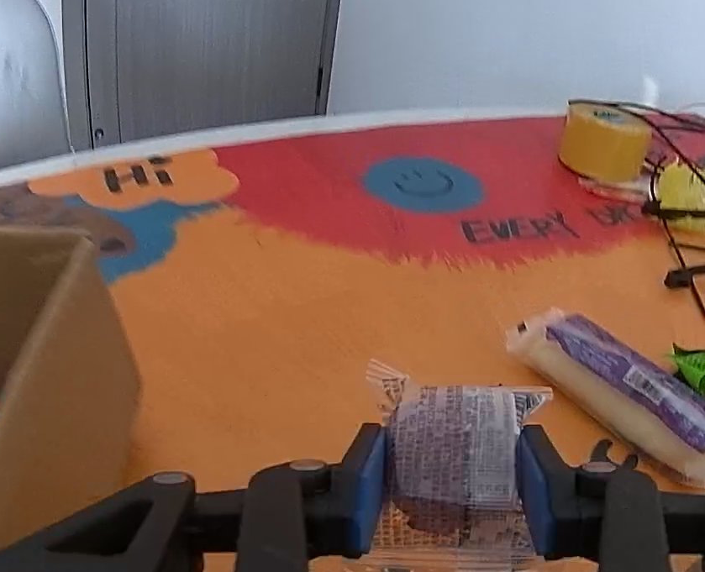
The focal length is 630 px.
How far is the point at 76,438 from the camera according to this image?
0.607ft

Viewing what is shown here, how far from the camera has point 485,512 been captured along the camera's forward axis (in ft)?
0.429

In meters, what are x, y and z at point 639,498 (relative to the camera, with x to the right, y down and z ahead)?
(0.044, 0.033, 0.086)

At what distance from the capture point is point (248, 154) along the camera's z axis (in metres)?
0.495

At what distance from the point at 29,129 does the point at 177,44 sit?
1.113m

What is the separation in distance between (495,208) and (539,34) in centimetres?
80.6

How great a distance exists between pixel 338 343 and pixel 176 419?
0.096 meters

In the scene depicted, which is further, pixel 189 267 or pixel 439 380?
pixel 189 267

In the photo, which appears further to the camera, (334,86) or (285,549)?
(334,86)

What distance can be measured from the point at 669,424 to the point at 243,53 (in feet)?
6.194

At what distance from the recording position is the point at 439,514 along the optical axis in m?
0.133

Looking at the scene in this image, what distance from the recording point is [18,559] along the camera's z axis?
0.068 metres

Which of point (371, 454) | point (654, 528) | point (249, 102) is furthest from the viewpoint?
point (249, 102)

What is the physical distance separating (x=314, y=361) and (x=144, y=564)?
24.5 centimetres

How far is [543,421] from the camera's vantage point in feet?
0.963

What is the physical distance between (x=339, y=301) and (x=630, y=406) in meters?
0.169

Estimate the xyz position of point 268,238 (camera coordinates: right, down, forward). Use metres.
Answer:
(-0.055, -0.030, 0.402)

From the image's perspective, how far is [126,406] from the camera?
23.1 cm

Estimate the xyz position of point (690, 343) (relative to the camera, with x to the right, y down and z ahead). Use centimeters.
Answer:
(21.0, 3.6, 35.0)

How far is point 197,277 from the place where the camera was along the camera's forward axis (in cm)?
36.4

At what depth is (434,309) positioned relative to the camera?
359mm

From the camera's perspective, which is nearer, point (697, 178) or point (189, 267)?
point (189, 267)

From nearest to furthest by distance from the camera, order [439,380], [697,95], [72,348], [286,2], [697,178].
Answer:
1. [72,348]
2. [439,380]
3. [697,178]
4. [697,95]
5. [286,2]
